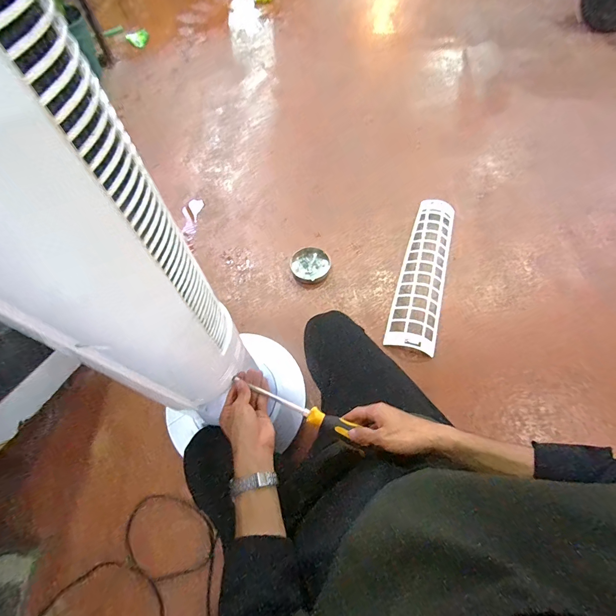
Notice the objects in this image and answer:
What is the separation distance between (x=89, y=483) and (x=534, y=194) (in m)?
1.558

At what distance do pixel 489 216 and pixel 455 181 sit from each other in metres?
0.164

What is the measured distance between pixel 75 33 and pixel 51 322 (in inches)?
66.81

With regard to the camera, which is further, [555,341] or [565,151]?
[565,151]

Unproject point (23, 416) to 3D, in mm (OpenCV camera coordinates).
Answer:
(-590, 224, 691)

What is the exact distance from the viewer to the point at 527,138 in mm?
1250

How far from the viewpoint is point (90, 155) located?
20.1 centimetres

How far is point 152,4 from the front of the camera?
71.26 inches

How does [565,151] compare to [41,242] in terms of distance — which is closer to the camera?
[41,242]

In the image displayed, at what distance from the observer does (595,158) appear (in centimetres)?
111.9

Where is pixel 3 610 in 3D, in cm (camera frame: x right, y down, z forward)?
(-59.2, 58.8, 64.9)

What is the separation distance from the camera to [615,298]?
96.0 cm

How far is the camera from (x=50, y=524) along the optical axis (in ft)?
2.310

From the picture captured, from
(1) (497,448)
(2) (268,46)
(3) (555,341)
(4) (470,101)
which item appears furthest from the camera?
(2) (268,46)

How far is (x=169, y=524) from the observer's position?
2.493 feet

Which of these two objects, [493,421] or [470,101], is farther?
[470,101]

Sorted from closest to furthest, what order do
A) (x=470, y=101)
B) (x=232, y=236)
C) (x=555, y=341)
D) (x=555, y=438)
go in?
(x=555, y=438) → (x=555, y=341) → (x=232, y=236) → (x=470, y=101)

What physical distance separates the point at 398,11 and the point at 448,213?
1.358 m

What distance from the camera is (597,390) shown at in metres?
0.831

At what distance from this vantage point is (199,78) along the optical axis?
1.462 m

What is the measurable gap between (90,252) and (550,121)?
5.148 ft

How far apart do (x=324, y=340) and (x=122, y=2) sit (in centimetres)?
235.8

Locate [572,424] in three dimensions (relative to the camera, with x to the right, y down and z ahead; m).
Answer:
(0.627, 0.275, 0.790)
